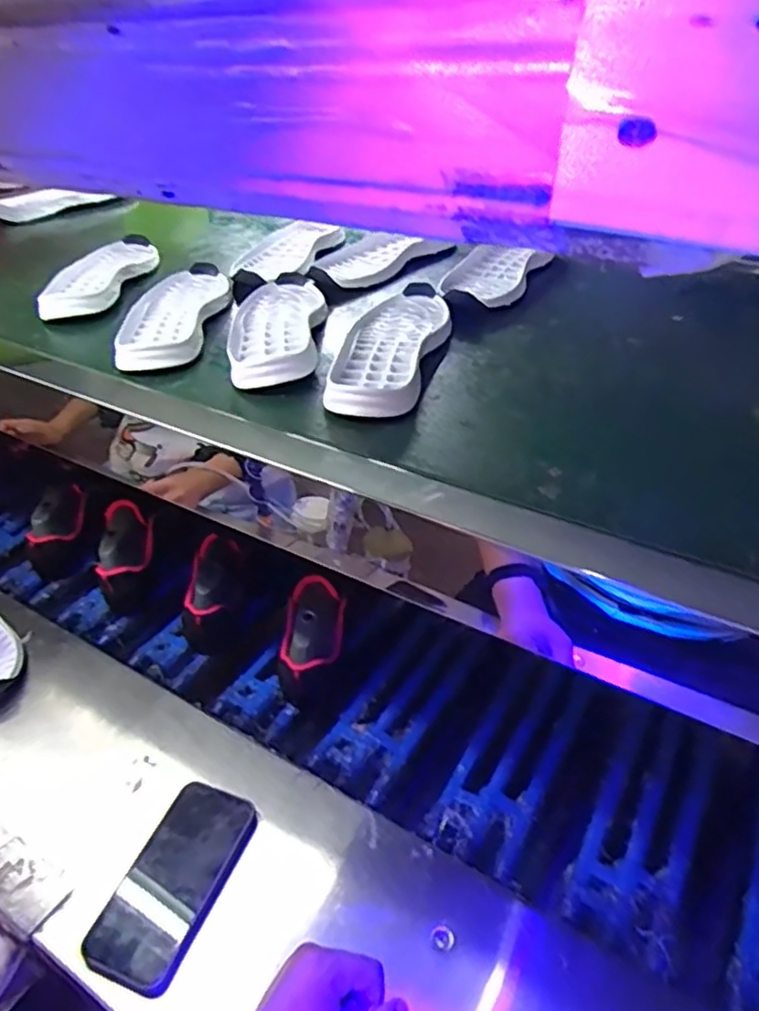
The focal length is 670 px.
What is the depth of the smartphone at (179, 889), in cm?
59.1
